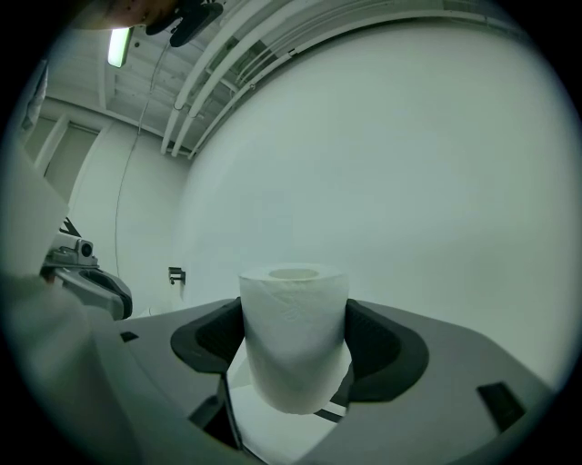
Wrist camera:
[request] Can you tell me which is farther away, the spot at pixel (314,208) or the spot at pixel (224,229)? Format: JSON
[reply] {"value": "spot at pixel (224,229)"}
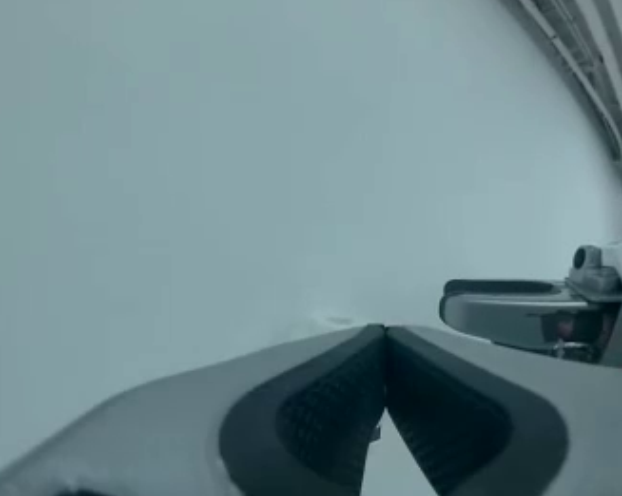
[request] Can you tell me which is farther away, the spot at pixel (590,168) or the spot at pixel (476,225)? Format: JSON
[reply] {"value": "spot at pixel (590,168)"}
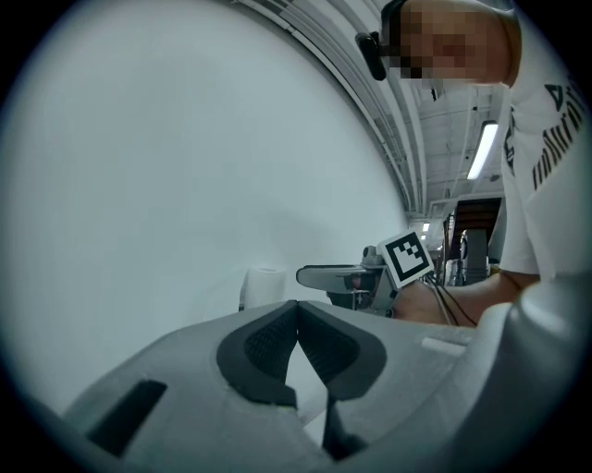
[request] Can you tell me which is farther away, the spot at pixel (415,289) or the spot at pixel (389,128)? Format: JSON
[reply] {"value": "spot at pixel (389,128)"}
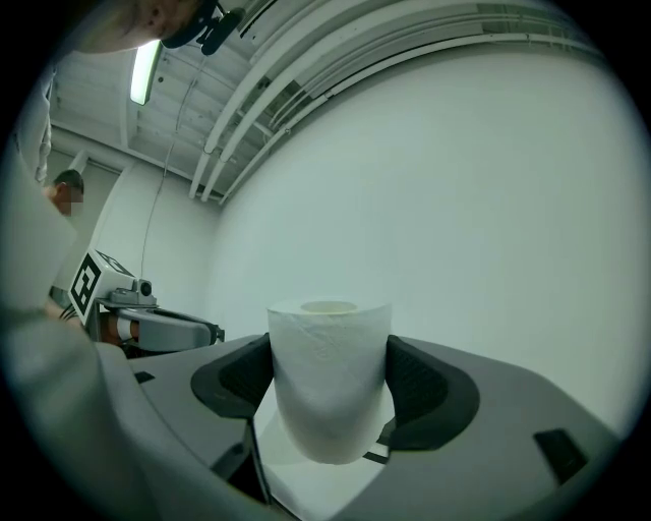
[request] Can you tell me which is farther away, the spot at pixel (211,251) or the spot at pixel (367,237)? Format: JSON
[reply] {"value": "spot at pixel (211,251)"}
